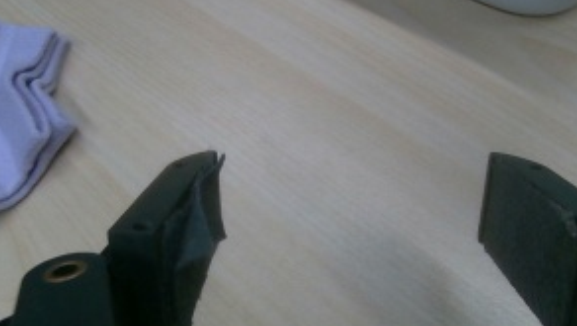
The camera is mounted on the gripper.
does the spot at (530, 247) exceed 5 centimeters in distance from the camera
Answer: yes
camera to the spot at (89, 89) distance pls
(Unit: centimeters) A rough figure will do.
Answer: 19 centimeters
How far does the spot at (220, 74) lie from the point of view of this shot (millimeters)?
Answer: 182 millimeters
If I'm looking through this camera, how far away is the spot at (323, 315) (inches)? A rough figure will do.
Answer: 5 inches
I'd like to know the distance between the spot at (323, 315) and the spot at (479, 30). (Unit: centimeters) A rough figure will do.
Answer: 13 centimeters
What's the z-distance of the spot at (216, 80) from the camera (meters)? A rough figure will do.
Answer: 0.18 meters
